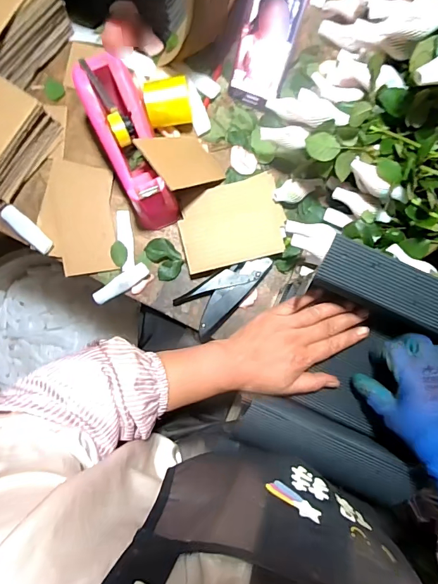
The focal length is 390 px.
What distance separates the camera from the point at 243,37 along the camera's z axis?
21.57 inches

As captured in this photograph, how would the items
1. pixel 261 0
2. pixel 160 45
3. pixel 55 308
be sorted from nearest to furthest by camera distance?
pixel 261 0
pixel 160 45
pixel 55 308

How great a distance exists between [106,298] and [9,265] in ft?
2.026

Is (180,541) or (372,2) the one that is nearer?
(180,541)

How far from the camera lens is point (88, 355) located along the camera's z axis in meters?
0.389

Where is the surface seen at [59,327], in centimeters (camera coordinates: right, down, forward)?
(-44.1, 10.0, 108.9)

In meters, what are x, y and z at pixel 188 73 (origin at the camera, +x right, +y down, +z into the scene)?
(-0.044, -0.324, 0.596)

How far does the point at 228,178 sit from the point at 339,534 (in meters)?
0.476

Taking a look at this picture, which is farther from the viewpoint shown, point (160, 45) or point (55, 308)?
point (55, 308)

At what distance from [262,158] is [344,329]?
0.296 m

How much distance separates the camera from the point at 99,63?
1.632 feet

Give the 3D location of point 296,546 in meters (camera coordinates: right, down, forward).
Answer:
(0.054, 0.178, 0.261)

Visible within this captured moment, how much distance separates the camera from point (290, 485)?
1.108ft

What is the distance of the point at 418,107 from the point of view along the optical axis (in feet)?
1.584

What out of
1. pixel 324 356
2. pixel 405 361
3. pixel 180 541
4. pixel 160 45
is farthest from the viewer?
pixel 160 45

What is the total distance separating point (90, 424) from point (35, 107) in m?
0.423

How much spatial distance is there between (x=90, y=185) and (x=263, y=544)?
510 mm

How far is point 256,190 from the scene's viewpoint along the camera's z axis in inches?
22.66

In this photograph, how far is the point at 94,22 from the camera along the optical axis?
588mm

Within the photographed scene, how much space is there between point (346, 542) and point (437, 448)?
0.132 m

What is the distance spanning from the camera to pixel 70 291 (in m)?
1.048

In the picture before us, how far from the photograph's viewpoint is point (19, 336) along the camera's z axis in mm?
1110
